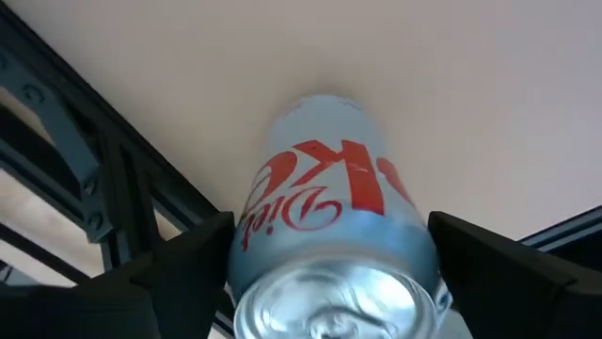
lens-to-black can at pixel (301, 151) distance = Not in view
